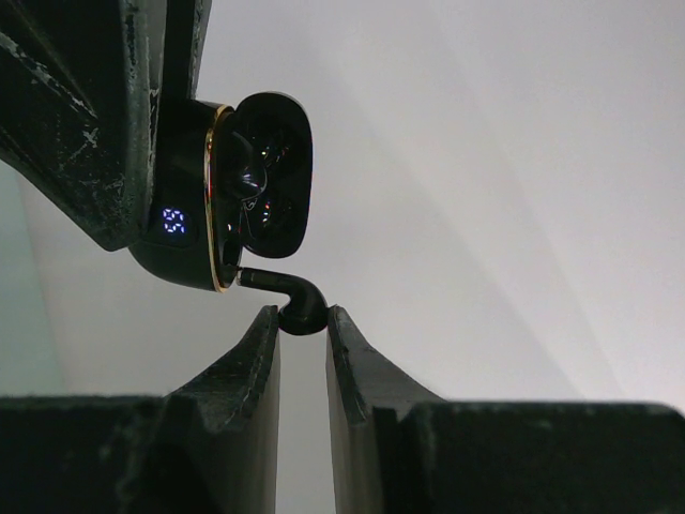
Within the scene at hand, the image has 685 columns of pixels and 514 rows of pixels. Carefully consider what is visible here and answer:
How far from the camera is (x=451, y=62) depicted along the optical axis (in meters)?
0.64

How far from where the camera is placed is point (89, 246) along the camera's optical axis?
61.6 centimetres

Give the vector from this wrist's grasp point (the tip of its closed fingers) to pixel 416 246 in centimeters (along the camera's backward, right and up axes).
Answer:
(-50.7, 11.5, 3.2)

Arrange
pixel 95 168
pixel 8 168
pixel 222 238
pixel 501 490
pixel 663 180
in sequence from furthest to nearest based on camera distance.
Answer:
pixel 663 180 > pixel 8 168 > pixel 222 238 > pixel 95 168 > pixel 501 490

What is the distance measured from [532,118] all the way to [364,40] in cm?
25.4

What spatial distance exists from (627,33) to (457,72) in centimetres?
23.8

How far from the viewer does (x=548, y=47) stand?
2.114 feet

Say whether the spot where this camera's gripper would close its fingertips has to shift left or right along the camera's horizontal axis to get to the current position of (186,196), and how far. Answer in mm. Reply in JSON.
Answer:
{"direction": "left", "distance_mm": 24}

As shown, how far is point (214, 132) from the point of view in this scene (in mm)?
101

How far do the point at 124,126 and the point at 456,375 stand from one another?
2.200 feet

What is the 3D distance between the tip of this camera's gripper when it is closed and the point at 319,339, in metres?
0.54

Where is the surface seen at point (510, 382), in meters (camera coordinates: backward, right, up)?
(-0.697, 0.245, -0.185)

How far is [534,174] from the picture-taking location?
0.67 meters

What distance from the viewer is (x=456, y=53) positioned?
0.63 meters

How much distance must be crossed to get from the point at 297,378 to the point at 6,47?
0.65 metres

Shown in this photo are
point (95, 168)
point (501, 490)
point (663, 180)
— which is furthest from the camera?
point (663, 180)

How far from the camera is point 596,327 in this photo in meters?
0.70

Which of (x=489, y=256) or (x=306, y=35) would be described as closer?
(x=306, y=35)

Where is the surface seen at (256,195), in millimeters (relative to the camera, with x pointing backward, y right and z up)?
(-120, -23, 16)

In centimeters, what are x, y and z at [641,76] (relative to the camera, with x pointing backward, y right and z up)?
(-66.2, 40.8, 24.7)

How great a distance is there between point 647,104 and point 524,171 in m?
0.19

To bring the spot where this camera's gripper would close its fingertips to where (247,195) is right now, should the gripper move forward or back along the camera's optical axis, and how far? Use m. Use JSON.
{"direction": "back", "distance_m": 0.032}

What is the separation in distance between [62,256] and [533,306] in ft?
2.21

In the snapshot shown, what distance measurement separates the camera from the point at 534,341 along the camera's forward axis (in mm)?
694

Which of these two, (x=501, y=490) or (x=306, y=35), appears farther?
(x=306, y=35)

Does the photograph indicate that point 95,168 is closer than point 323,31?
Yes

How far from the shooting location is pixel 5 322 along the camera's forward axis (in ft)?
1.67
